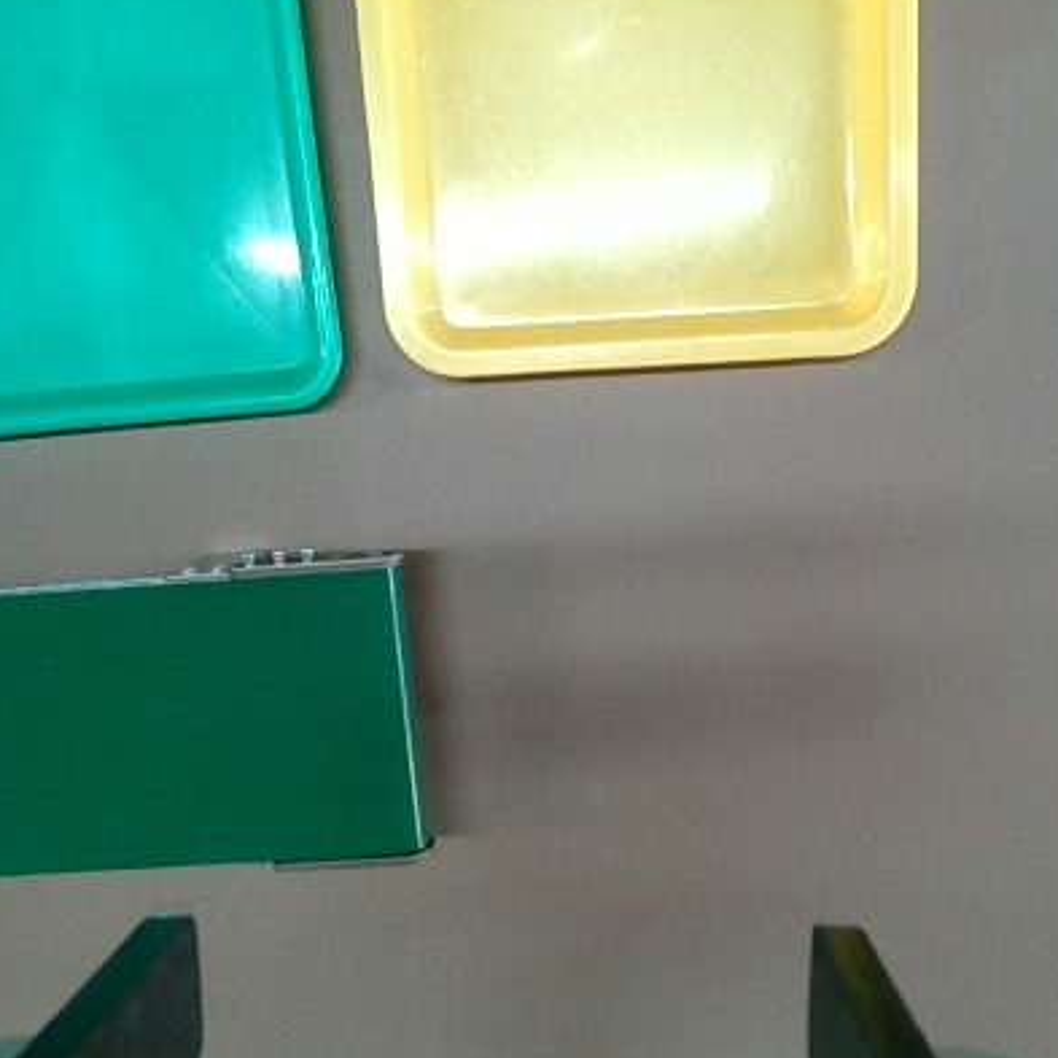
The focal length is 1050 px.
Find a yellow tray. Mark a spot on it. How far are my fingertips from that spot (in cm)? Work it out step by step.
Where the fingertips would meet: at (514, 951), depth ≈ 16.4 cm
Yellow tray: at (644, 125), depth ≈ 52.7 cm
Ahead = object depth - fingertip depth = 52.7 - 16.4 = 36.3 cm
Right of the fingertips ≈ 4.2 cm
Down from the fingertips ≈ -28.7 cm
Distance = sqrt(ahead^2 + right^2 + down^2) = sqrt(36.3^2 + 4.2^2 + (-28.7)^2) = 46.5 cm
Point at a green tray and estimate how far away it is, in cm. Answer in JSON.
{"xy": [57, 117], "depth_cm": 53.0}
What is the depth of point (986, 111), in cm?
52.3
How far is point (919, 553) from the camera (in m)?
0.568
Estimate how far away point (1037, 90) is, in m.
0.520
